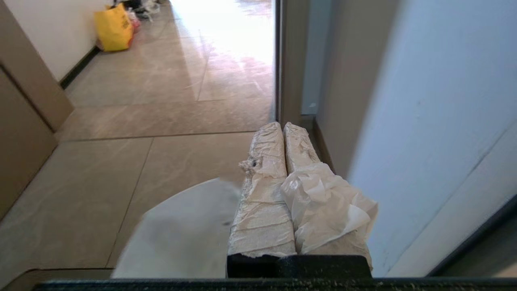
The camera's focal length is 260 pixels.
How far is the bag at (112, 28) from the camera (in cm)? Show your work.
Physical span ~ 22.8 cm
Edges: (97, 32), (131, 24)
Span in the image = sqrt((131 - 97)**2 + (32 - 24)**2) = 35 px
Depth = focal length * physical span / span in the image = 260 * 22.8 / 35 = 169.4 cm
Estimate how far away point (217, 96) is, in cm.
133.7
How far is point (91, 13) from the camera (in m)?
1.754
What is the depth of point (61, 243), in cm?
79.5
